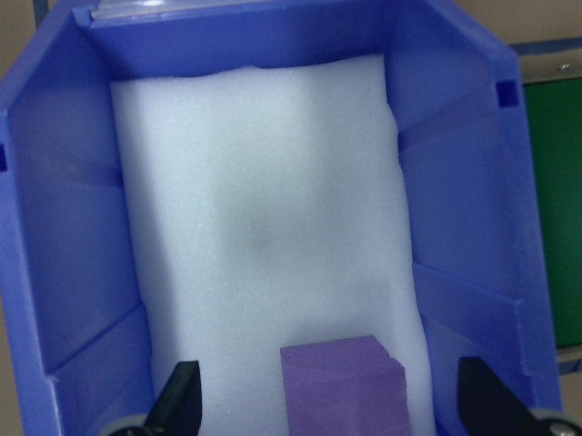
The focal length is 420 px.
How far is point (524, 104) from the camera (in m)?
0.162
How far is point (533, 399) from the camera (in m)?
0.164
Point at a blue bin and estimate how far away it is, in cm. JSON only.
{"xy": [77, 322], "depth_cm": 18.0}
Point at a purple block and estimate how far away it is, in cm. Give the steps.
Pixel: (344, 385)
Edges: (285, 395), (405, 384)
Span in pixels = √((405 − 285)² + (395 − 384)²) = 121 px
True span ≈ 5.9 cm
Depth = focal length × true span ÷ span in pixels = 420 × 5.9 ÷ 121 = 20.5 cm
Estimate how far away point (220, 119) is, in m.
0.260
